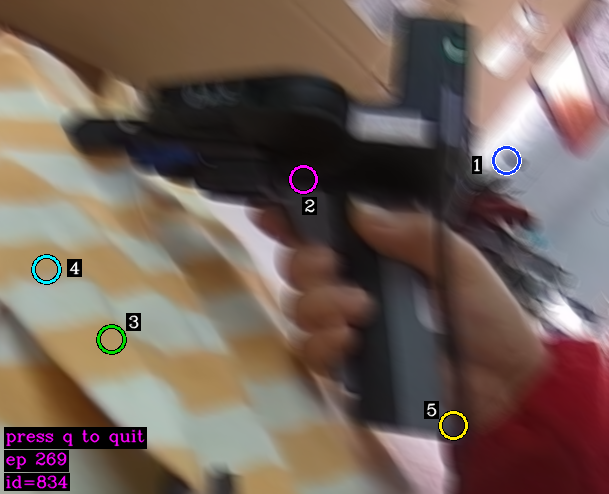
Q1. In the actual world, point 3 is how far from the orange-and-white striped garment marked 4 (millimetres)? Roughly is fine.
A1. ~38 millimeters.

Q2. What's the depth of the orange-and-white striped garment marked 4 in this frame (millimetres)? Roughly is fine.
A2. ~206 millimeters.

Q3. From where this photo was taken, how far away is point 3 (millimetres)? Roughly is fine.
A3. ~190 millimeters.

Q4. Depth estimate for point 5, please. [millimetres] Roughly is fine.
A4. ~257 millimeters.

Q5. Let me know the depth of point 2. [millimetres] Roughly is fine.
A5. ~277 millimeters.

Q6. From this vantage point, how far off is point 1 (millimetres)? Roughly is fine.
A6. ~1052 millimeters.

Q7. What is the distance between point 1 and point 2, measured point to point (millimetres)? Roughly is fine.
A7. ~853 millimeters.

